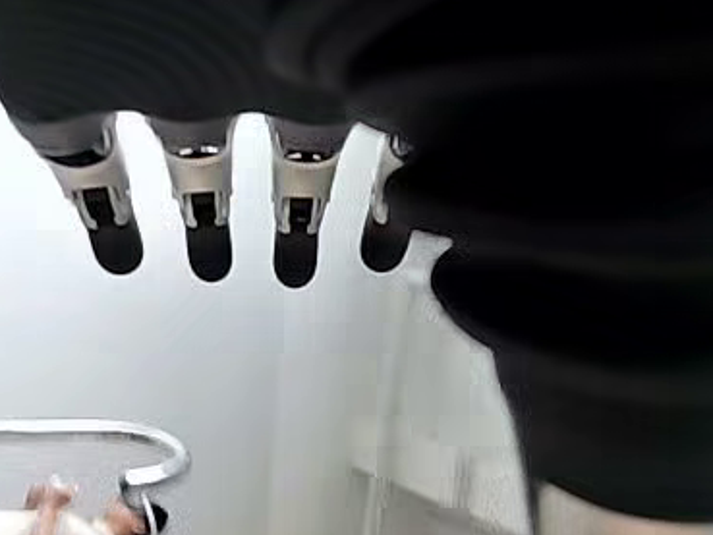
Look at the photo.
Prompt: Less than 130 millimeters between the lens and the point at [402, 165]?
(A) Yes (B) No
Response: (A)

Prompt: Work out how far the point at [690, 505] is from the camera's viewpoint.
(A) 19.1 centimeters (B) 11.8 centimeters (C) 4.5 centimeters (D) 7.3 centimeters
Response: (D)

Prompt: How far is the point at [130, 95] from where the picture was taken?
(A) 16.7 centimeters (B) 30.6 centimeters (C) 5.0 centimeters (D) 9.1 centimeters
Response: (D)

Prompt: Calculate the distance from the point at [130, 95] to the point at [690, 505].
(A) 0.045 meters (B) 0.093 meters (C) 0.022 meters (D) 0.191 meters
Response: (B)

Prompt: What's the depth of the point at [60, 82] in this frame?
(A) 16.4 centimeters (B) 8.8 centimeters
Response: (B)

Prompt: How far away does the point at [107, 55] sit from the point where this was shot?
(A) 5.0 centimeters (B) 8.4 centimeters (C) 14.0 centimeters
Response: (B)

